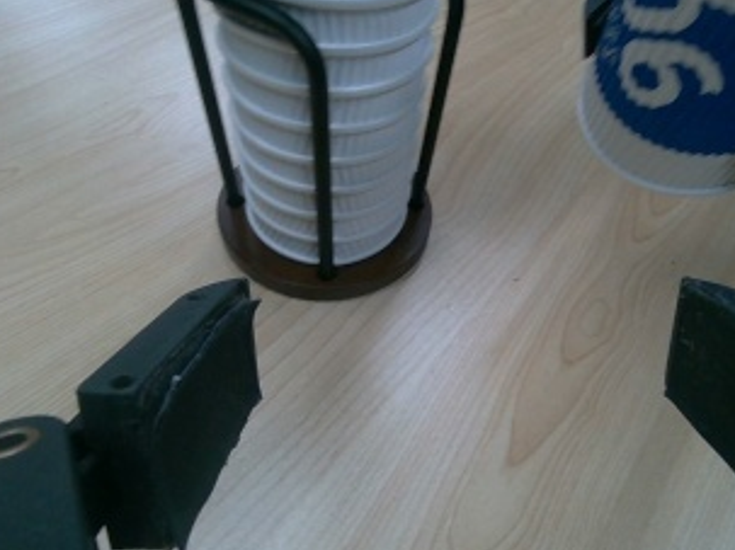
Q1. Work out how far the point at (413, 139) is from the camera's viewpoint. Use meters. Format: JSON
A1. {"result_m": 0.219}

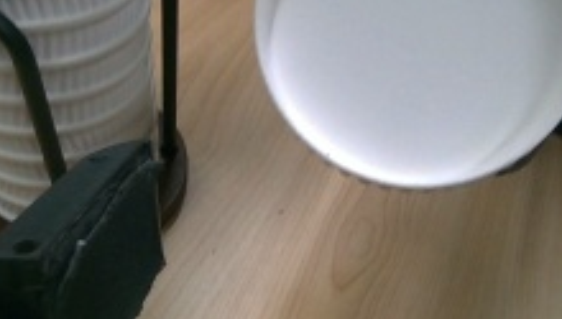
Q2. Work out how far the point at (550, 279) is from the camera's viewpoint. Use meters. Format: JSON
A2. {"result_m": 0.271}

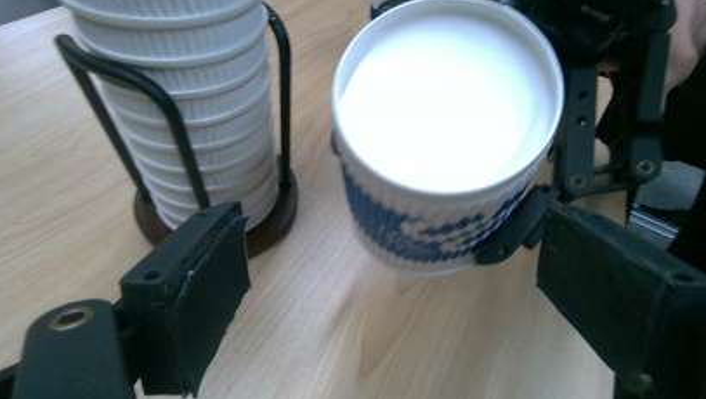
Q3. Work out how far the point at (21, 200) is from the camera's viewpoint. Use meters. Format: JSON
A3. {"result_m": 0.249}

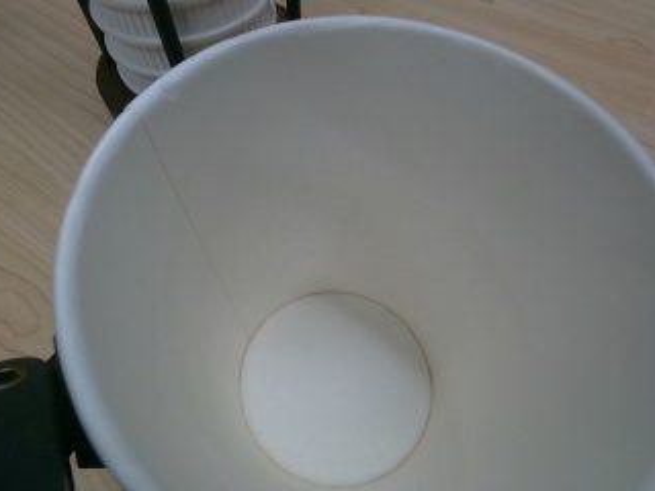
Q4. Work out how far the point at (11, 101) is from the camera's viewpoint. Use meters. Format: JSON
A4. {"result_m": 0.215}

